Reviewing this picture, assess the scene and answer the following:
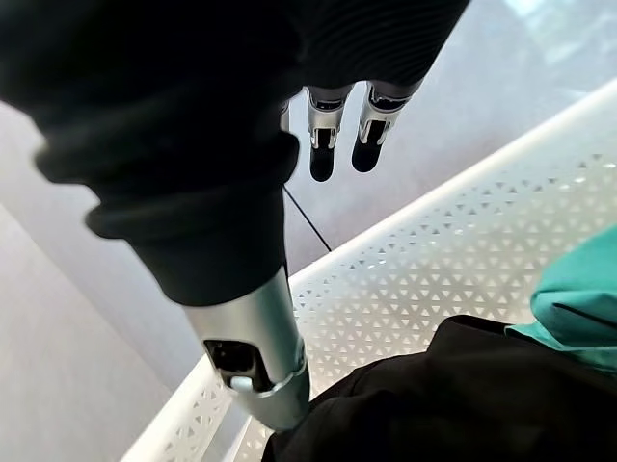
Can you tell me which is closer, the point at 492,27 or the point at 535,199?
the point at 535,199

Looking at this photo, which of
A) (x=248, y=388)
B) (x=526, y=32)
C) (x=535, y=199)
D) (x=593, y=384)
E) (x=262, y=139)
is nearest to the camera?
(x=262, y=139)

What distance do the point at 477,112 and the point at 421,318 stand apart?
34.7 centimetres

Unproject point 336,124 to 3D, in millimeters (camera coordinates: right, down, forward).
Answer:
(24, -66, 166)

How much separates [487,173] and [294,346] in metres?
0.245

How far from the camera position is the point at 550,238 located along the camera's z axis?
0.259 m

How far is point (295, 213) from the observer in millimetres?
656

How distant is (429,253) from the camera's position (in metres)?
0.283

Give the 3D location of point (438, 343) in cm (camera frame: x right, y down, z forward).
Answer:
(10.5, 7.1, 22.2)

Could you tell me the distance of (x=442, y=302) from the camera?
0.295 metres

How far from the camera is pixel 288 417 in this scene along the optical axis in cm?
8.7

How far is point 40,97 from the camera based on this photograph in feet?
0.138

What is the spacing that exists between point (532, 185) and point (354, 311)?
0.622 ft

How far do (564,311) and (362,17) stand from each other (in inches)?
5.71

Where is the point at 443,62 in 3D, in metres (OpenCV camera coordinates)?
(0.223, -0.272, 0.452)

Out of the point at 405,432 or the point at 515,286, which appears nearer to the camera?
the point at 405,432

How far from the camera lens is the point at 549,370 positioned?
157 mm

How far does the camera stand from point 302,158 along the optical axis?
600 mm

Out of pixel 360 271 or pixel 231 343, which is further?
pixel 360 271

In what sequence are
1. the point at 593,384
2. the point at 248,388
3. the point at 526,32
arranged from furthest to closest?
the point at 526,32
the point at 593,384
the point at 248,388

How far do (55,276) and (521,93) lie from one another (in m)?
1.085

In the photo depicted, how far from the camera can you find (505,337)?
0.189 metres

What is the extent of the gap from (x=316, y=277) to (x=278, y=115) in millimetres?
263
